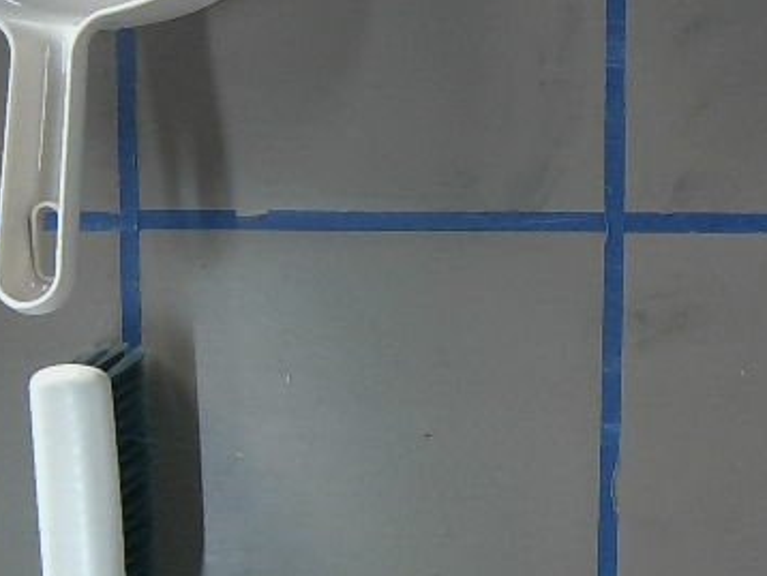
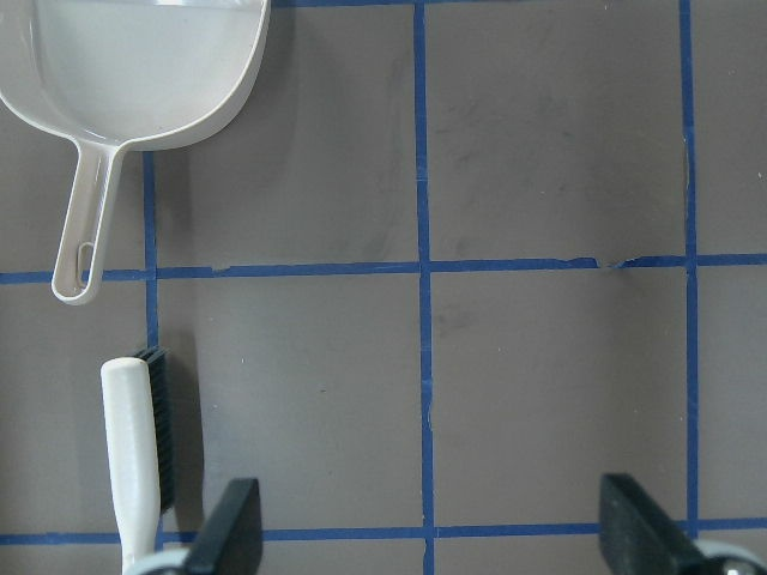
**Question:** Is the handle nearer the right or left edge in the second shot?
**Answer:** left

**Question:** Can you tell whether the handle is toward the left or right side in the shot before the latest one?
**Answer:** left

